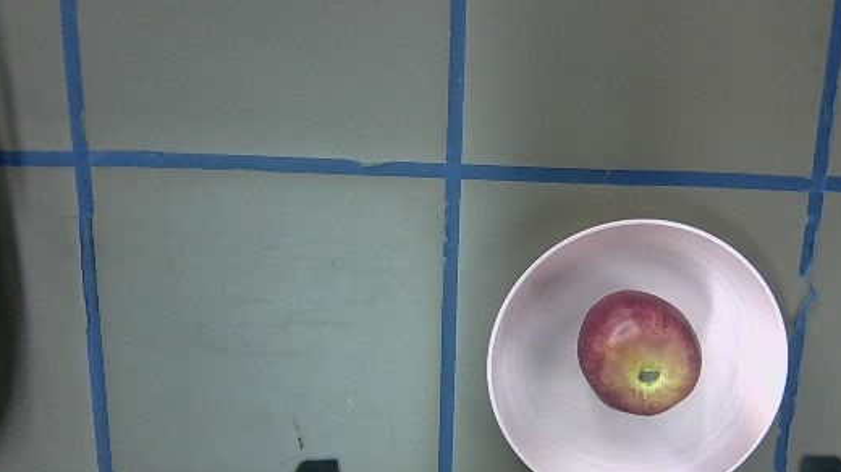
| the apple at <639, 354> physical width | 72 millimetres. |
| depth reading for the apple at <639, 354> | 437 millimetres. |
